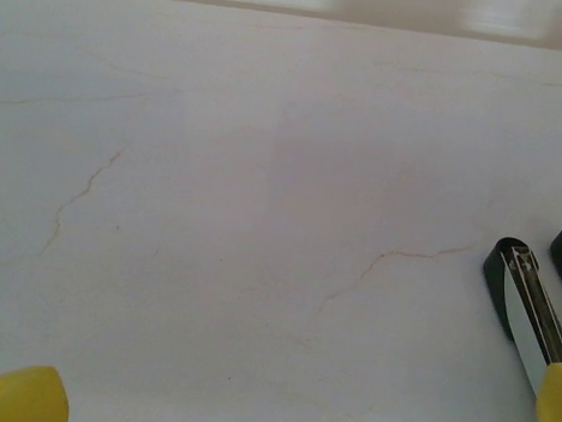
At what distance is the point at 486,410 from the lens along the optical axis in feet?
0.89

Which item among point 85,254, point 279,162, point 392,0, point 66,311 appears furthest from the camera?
point 392,0

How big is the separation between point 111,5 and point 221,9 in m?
0.11

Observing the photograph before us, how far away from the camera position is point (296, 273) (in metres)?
0.31

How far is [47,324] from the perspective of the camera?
0.910 feet

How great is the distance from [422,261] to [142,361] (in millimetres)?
195

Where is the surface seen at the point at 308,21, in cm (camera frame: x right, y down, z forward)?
(2.9, -20.0, 49.6)

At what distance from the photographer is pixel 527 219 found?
1.191 ft

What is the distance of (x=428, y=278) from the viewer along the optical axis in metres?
0.32

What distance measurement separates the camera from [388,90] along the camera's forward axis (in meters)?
0.44

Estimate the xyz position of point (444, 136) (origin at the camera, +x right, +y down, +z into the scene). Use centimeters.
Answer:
(14.4, -6.6, 41.1)

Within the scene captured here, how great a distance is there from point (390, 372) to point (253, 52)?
12.52 inches

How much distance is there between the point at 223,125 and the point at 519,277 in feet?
0.81

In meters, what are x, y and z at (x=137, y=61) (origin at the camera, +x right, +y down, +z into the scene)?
(-0.129, -0.134, 0.429)

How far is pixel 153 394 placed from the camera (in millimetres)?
259

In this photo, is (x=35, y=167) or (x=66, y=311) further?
(x=35, y=167)

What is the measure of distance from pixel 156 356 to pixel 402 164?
23.9 centimetres

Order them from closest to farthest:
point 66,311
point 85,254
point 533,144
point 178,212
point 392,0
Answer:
point 66,311
point 85,254
point 178,212
point 533,144
point 392,0

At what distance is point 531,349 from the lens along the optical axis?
0.894 feet

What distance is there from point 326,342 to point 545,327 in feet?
0.43

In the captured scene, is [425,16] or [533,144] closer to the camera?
[533,144]

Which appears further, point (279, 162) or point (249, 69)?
point (249, 69)

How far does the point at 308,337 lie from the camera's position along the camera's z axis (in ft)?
0.94
